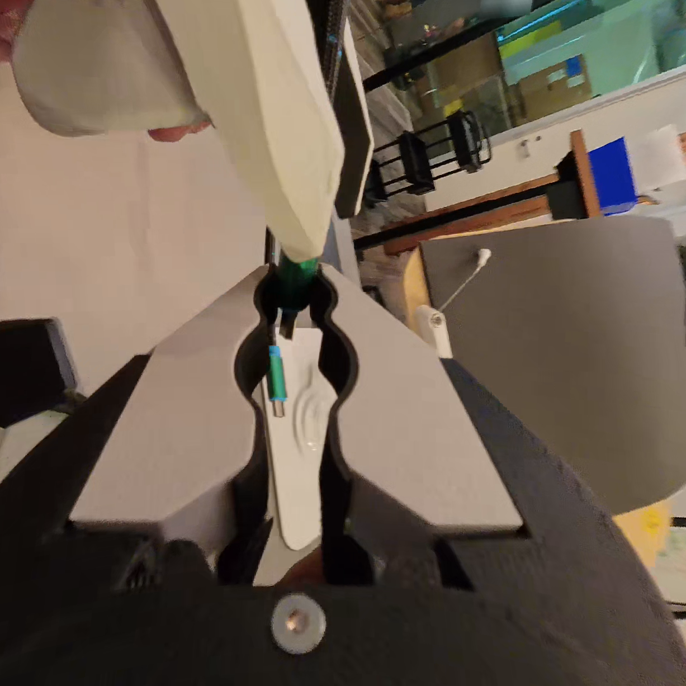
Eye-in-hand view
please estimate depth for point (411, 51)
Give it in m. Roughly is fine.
Roughly 4.0 m.
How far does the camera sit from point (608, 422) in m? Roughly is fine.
About 0.5 m.
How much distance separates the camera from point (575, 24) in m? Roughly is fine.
That's 3.8 m.
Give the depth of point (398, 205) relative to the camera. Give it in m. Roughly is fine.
I'd say 3.5 m.
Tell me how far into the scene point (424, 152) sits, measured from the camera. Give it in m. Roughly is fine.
2.6 m, roughly.
